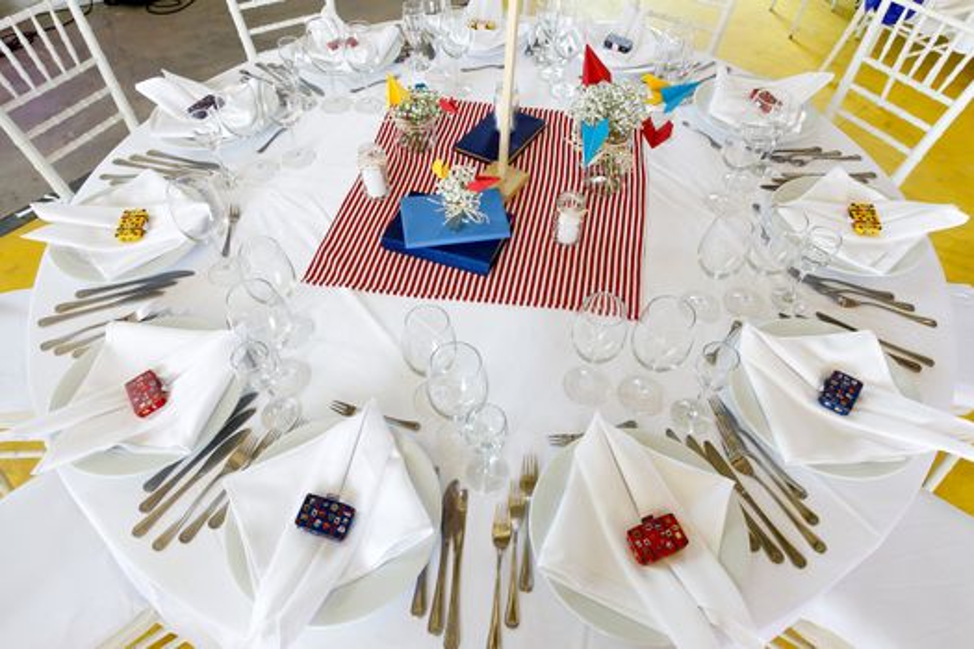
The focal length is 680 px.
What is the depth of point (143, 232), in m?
1.129
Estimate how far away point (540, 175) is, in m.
1.321
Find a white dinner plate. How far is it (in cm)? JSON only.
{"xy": [384, 573], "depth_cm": 78.7}
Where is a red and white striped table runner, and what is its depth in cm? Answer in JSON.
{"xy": [527, 243], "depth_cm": 118.9}
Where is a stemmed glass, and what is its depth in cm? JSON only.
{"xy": [657, 349], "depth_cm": 97.4}
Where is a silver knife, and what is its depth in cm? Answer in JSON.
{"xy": [134, 282], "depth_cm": 110.6}
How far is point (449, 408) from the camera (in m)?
0.920
